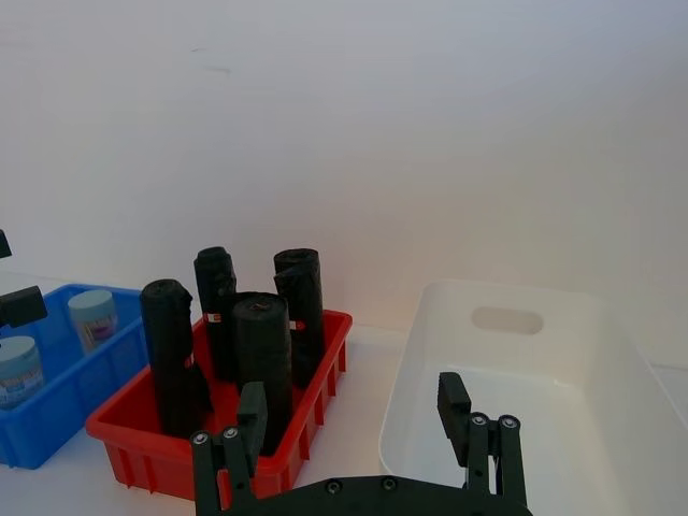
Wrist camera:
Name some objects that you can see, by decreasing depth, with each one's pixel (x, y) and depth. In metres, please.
1. small jar: [92, 313]; 0.512 m
2. black plastic bag roll: [216, 281]; 0.451 m
3. black plastic bag roll: [297, 280]; 0.429 m
4. white plastic bin: [600, 434]; 0.401 m
5. black plastic bag roll: [182, 392]; 0.395 m
6. red plastic basket: [127, 424]; 0.383 m
7. blue plastic basket: [31, 432]; 0.379 m
8. black plastic bag roll: [260, 332]; 0.329 m

